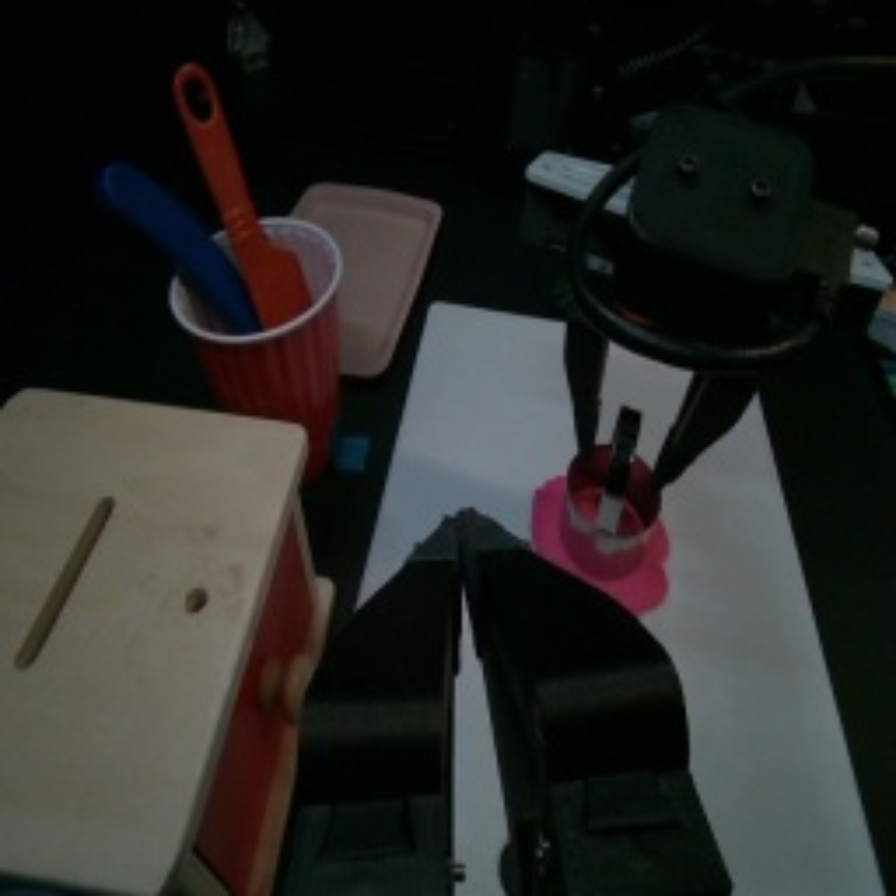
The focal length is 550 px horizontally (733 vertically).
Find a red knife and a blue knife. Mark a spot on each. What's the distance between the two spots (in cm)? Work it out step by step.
Red knife: pixel (218, 159), depth ≈ 30.9 cm
Blue knife: pixel (159, 218), depth ≈ 28.6 cm
Difference in the image plane ≈ 3.9 cm
Depth difference = 30.9 - 28.6 = 2.3 cm
Straight-line distance = sqrt(difference in the image plane^2 + depth difference^2) = sqrt(3.9^2 + 2.3^2) = 4.5 cm
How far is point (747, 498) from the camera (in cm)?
36.7
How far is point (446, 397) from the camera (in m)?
0.414
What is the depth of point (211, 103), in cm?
30.8
